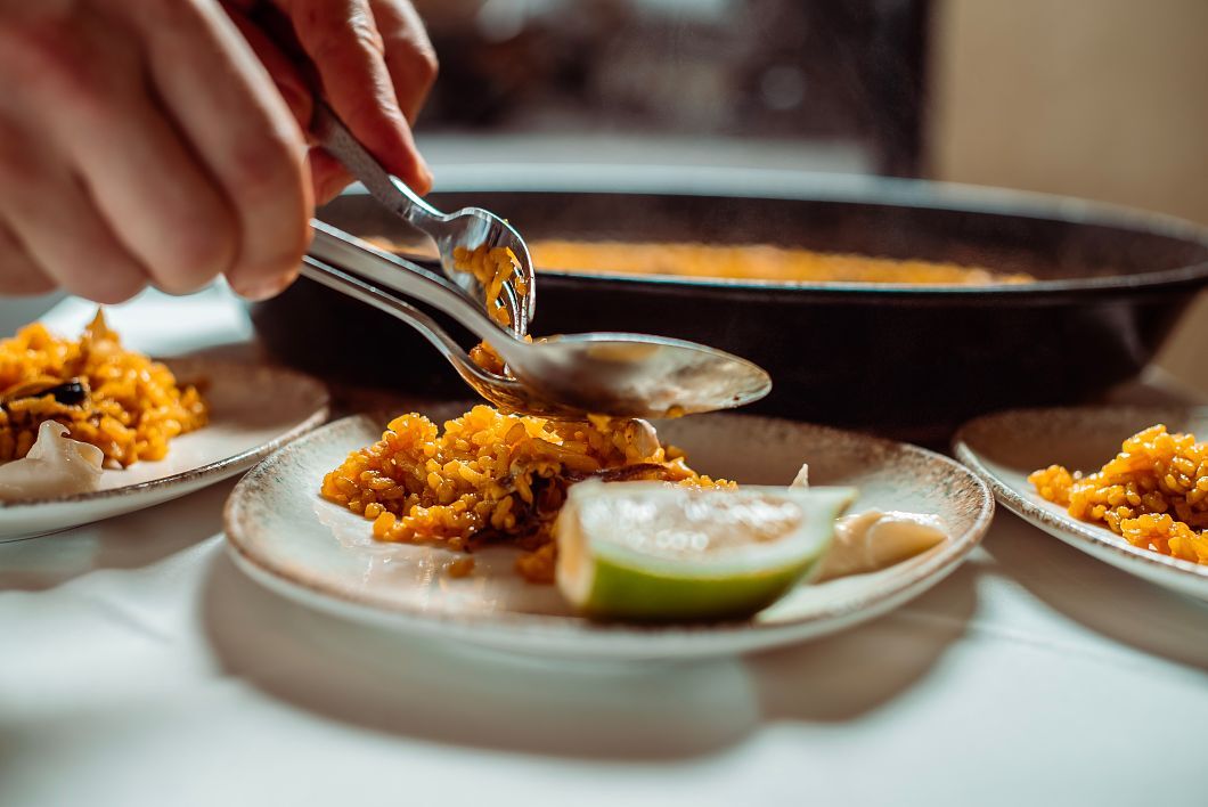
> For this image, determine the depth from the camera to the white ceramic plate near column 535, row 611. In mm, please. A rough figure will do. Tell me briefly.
It's 311mm away.
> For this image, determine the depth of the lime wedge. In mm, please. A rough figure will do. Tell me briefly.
It's 303mm away.
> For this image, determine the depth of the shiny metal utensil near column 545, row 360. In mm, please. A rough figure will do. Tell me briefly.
It's 339mm away.
